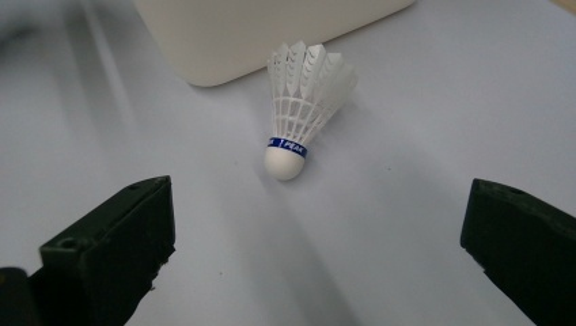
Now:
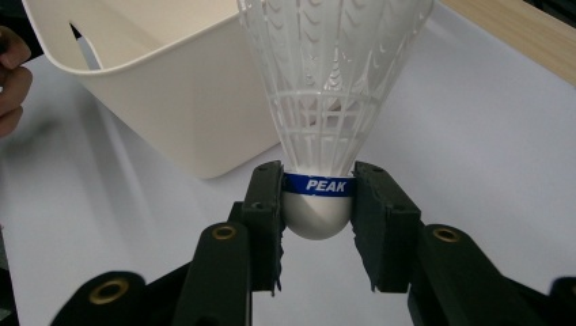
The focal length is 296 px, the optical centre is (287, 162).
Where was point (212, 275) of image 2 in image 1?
on the gripper
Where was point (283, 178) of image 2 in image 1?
on the gripper
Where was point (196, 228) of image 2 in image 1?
[185, 136]
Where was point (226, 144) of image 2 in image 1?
[229, 31]
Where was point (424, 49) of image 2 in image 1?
out of view
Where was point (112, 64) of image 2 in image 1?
out of view
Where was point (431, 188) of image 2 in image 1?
[452, 108]
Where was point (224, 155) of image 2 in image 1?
[225, 49]
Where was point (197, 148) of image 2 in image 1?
[196, 24]
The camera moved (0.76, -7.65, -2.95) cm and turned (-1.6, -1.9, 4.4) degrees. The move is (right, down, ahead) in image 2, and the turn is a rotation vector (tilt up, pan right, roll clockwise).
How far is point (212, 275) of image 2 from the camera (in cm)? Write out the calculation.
Same point in image 1: it moves with the camera, so can't triangulate
Depth ≈ 5.5 cm
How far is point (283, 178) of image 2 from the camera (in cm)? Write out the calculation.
Same point in image 1: it moves with the camera, so can't triangulate
Depth ≈ 8.6 cm
